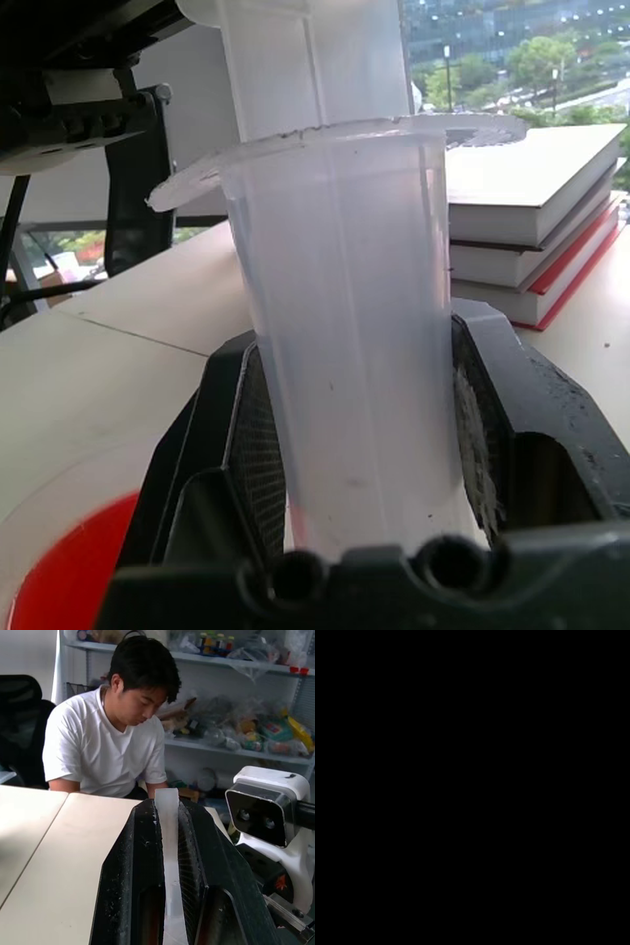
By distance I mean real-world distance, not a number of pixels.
how far away is the point at [278, 897] from the point at [53, 739]

The 3D distance between the point at [53, 739] and the point at [278, 897] comes to 79 cm.

how far away is the point at [142, 831] from the point at [147, 700]

The 3D distance between the point at [147, 700] and the point at [142, 831] comes to 73 cm.

how far away is the point at [105, 879] from the point at [55, 823]

The 3D distance between the point at [55, 823] and the point at [105, 879] comes to 50 cm.

Which of these is closer to the viewer: the point at [115, 783] or the point at [105, 879]?

For the point at [115, 783] versus the point at [105, 879], closer to the camera is the point at [105, 879].

depth of the point at [147, 700] relative to the point at [55, 823], how much more

Relative to the point at [55, 823], the point at [147, 700] is further back by 23 cm.

Compare the depth of the point at [53, 739] and the point at [278, 897]; which is closer to the camera?

Looking at the point at [53, 739] and the point at [278, 897], the camera sits closer to the point at [278, 897].

How far is the point at [142, 831] from where the picture was taken?

The camera is separated from the point at [142, 831] by 7 cm.

